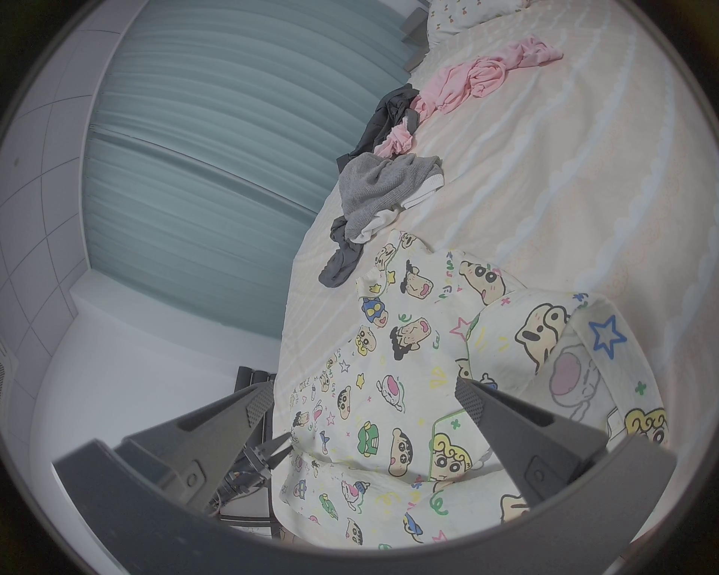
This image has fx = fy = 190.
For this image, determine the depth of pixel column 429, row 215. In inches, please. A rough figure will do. 11
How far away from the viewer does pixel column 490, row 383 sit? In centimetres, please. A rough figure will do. 12
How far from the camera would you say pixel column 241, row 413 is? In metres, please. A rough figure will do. 0.06
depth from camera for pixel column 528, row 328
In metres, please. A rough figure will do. 0.10
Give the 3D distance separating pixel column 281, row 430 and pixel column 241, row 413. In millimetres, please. 631
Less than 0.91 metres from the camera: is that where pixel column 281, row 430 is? Yes
